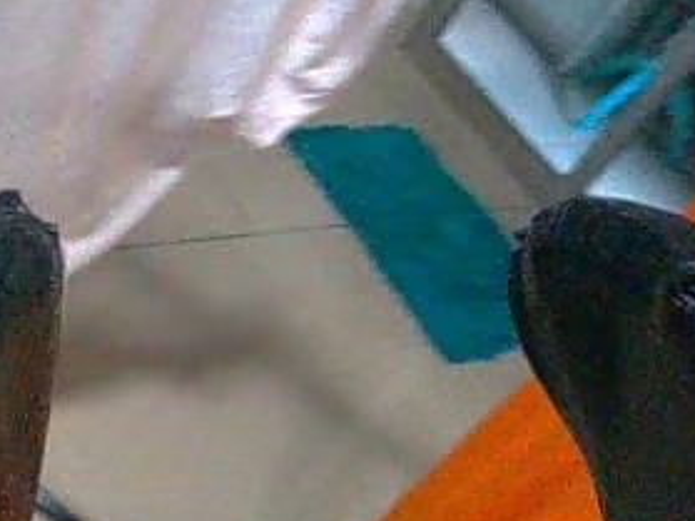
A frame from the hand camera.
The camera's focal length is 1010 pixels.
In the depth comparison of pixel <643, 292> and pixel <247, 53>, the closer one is pixel <643, 292>.
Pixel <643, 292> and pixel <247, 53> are 24 inches apart.
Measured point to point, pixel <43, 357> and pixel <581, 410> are 2 inches apart.
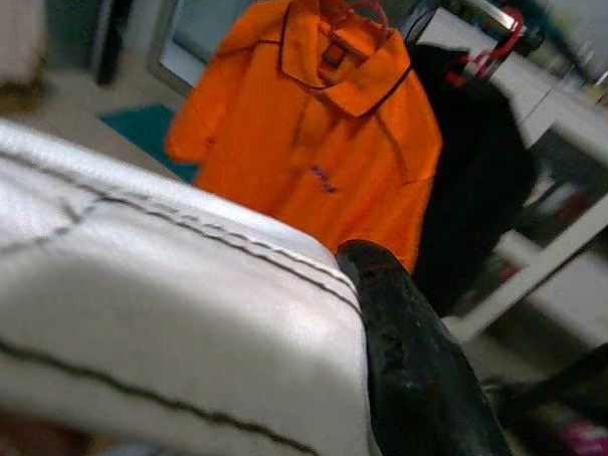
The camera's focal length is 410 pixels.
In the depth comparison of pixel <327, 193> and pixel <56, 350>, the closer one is pixel <56, 350>.
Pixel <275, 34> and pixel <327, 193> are 9 inches apart.
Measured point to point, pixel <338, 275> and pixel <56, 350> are 2 inches apart.
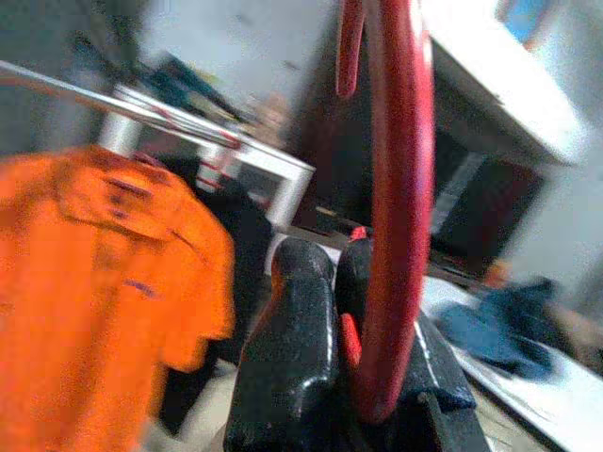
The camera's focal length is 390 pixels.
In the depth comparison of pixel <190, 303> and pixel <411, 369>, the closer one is pixel <411, 369>.
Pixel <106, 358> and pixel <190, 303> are 6 inches apart.
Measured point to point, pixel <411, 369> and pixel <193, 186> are 27 inches apart.
